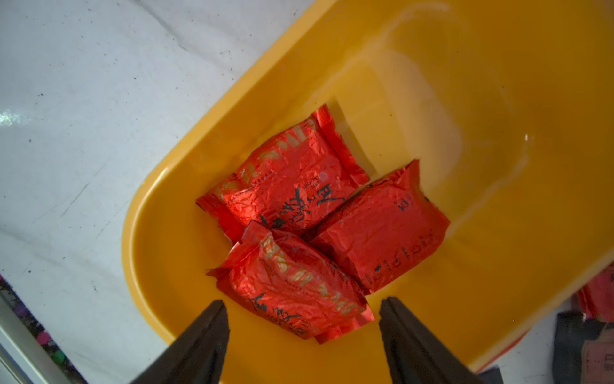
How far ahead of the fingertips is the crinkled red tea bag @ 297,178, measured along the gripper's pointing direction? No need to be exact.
It's 6 cm.

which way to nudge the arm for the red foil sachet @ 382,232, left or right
For the red foil sachet @ 382,232, it's right.

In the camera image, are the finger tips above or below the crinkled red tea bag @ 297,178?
The finger tips appear below the crinkled red tea bag @ 297,178 in the camera image.

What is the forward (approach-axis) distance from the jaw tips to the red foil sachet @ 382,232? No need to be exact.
Estimated 5 cm.

